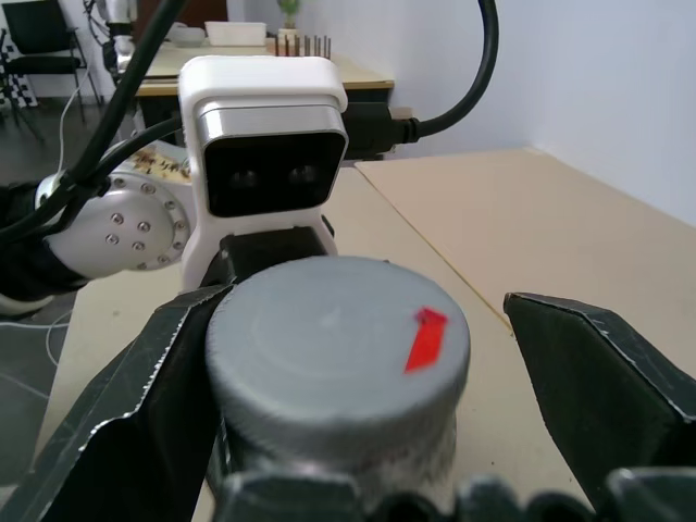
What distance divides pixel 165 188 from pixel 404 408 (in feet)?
0.56

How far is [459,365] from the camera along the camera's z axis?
0.08 metres

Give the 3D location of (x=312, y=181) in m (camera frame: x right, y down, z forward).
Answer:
(-0.009, -0.025, 0.134)

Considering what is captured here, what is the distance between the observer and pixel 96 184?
15.0cm

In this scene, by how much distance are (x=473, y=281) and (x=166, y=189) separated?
0.35m

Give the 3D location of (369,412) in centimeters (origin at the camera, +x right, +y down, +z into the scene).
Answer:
(0.4, 2.3, 6.6)

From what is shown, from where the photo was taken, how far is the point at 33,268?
8.37 inches

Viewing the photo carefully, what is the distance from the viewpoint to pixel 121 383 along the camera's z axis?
2.40 inches

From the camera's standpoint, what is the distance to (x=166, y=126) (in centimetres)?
14.4

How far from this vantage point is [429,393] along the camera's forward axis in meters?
0.07

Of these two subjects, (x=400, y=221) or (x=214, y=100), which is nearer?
(x=214, y=100)

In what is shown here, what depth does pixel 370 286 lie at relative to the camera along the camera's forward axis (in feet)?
0.30

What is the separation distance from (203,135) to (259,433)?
0.08 metres

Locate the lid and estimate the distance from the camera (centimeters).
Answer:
(338,355), 7.2 centimeters

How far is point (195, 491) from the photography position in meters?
0.07

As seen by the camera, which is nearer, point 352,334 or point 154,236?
point 352,334

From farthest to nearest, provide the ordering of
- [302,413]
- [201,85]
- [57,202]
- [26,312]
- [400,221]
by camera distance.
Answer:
[400,221], [26,312], [57,202], [201,85], [302,413]

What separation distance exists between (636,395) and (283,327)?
5.5 cm
